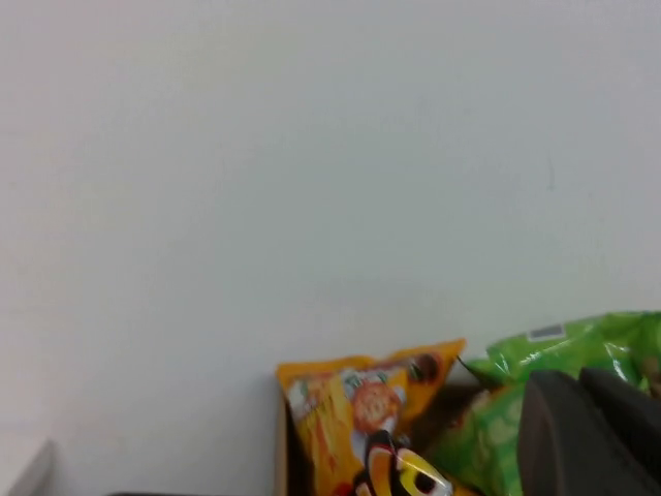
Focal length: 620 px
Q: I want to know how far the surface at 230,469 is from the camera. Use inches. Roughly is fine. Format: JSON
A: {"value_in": 26}
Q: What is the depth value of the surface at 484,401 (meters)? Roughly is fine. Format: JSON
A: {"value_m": 0.50}
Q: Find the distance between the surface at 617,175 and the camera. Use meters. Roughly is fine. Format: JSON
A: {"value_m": 0.59}
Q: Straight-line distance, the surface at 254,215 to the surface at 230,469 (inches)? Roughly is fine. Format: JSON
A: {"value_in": 11}
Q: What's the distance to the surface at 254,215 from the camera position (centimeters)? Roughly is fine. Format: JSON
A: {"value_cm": 58}
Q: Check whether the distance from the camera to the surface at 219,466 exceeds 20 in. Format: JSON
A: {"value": true}
